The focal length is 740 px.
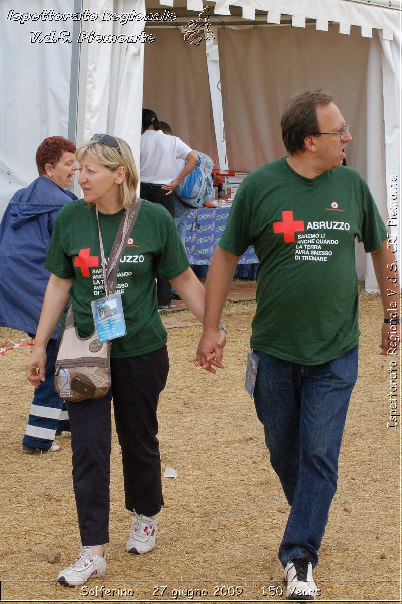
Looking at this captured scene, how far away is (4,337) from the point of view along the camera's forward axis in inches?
305

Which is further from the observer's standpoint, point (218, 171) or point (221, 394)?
point (218, 171)

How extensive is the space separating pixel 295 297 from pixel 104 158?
98 centimetres

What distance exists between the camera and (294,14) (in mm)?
8289

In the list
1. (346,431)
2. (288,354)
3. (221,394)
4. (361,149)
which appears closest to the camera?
(288,354)

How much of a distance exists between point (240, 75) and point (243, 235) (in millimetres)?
9758

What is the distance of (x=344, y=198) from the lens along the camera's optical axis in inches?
115

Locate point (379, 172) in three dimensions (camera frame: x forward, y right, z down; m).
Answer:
(9.77, 2.35, -1.71)

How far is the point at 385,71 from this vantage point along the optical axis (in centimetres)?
937

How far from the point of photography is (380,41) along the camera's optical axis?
9469mm

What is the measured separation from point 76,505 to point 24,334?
501 centimetres

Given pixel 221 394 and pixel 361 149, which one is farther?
pixel 361 149

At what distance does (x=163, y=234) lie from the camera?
10.3 feet

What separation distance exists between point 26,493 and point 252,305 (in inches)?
224

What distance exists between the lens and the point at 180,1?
10828 mm

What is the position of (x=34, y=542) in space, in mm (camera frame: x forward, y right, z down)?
(3506, -787, 1137)

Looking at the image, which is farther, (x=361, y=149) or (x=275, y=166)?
(x=361, y=149)

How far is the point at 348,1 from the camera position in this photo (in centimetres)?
857

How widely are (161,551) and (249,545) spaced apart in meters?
0.41

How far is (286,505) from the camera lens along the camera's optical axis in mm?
3936

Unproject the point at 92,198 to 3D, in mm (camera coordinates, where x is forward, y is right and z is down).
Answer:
(3061, -446, -427)

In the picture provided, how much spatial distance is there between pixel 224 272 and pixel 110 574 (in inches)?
54.4

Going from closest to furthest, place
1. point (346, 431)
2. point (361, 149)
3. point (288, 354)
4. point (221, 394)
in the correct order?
point (288, 354), point (346, 431), point (221, 394), point (361, 149)
